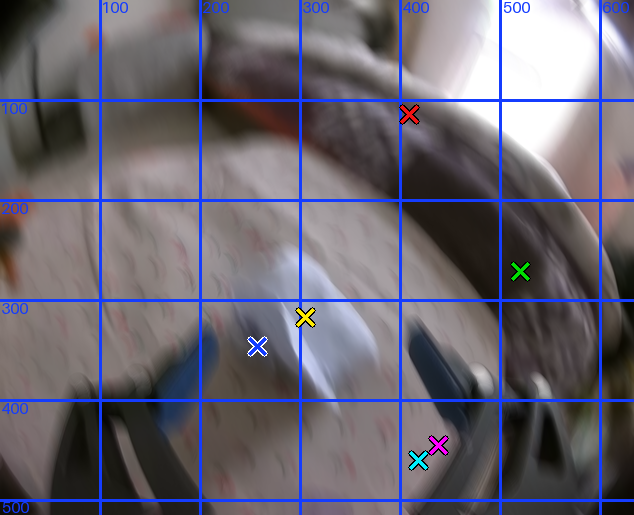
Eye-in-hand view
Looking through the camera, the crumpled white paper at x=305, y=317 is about 13.8 cm away.
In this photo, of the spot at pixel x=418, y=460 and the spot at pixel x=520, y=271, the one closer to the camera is the spot at pixel x=418, y=460.
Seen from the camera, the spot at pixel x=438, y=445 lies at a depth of 14.5 cm.
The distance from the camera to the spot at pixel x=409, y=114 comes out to 41.3 cm.
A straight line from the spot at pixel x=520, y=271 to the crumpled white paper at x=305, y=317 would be 30.7 cm long.
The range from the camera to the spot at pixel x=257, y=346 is 14.3 cm.
